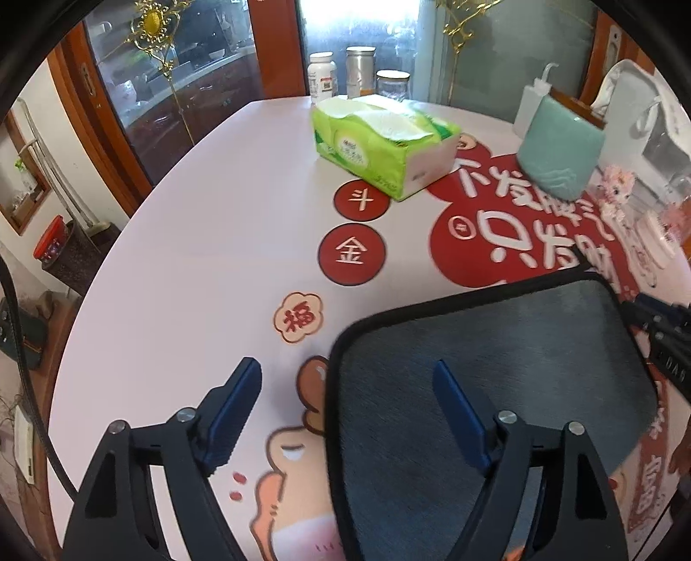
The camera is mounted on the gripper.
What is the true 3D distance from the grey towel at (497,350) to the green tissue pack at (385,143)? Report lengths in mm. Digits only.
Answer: 188
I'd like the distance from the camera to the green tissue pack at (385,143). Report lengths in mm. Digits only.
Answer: 202
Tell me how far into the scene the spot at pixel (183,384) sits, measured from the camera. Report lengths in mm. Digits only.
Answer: 164
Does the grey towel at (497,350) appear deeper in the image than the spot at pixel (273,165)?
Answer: no
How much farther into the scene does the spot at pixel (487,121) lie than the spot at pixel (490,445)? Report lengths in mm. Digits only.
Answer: 310
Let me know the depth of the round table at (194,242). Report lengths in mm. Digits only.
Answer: 234
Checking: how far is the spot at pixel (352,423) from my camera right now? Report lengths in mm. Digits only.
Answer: 144
